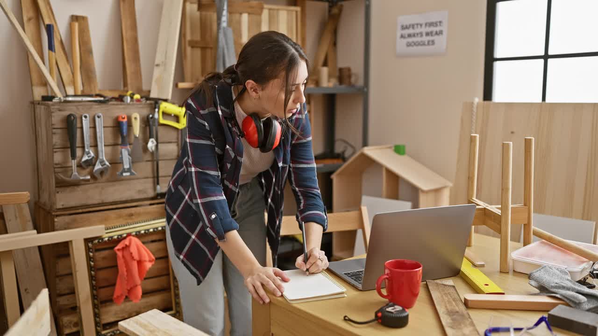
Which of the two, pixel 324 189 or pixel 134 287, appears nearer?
pixel 134 287

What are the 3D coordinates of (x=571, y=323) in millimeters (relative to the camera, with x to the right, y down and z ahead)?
(540, 309, 1062)

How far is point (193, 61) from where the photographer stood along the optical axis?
3.04 meters

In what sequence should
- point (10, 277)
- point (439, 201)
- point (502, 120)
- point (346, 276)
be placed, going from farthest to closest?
point (439, 201) > point (502, 120) > point (10, 277) > point (346, 276)

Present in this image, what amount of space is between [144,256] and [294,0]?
76.8 inches

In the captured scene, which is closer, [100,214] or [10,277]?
[10,277]

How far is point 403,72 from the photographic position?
3.27 m

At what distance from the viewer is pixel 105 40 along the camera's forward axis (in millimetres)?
2893

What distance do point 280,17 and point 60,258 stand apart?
185cm

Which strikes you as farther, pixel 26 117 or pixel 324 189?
pixel 324 189

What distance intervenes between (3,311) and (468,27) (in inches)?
107

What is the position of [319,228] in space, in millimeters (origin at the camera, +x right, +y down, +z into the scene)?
(59, 178, 1566)

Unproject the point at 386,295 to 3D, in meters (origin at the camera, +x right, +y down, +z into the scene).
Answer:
(0.20, 0.29, 1.20)

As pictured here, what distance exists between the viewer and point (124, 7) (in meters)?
2.89

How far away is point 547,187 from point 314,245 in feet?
4.06

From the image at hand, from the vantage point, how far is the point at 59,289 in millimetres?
2475

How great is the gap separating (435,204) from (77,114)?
6.14ft

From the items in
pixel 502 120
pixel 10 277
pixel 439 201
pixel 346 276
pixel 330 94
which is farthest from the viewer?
pixel 330 94

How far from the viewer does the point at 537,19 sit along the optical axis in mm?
2709

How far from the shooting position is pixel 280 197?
173cm

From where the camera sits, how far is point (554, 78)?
8.78 ft

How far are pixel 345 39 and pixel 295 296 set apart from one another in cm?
271

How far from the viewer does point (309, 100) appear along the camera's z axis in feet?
11.9
